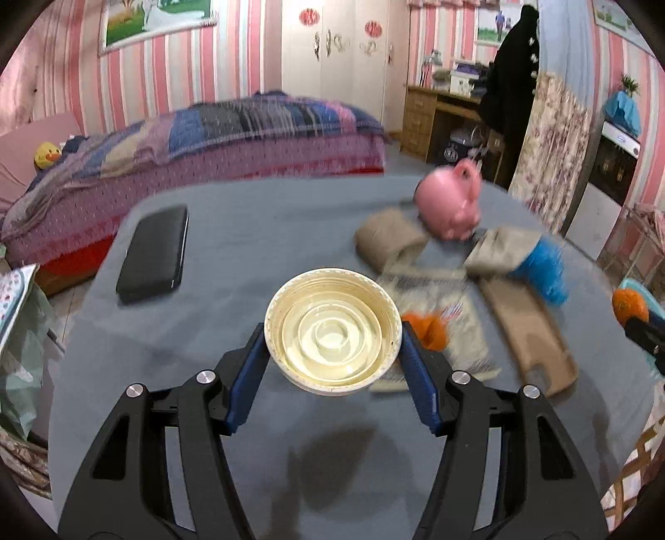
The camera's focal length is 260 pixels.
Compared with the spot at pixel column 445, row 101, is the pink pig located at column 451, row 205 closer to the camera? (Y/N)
Y.
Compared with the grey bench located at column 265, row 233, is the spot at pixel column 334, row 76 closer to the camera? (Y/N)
N.
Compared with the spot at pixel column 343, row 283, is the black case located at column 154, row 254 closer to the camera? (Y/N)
N.
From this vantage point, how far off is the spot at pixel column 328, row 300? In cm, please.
12 cm.
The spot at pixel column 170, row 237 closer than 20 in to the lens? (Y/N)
Y.
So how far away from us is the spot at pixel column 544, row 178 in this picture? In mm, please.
897 mm.
